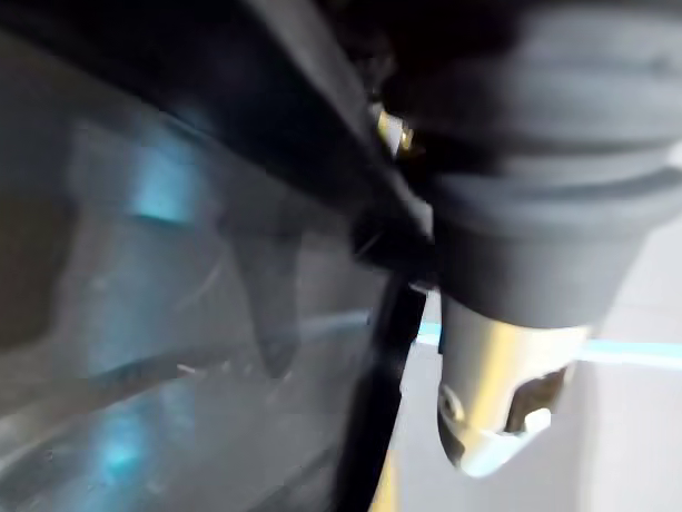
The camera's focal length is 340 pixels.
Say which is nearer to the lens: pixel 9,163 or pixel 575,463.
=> pixel 9,163
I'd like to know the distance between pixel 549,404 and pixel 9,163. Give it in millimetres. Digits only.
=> 146
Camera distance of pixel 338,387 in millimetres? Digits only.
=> 131
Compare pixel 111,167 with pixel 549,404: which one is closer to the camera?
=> pixel 549,404
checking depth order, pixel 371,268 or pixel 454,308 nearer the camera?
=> pixel 454,308
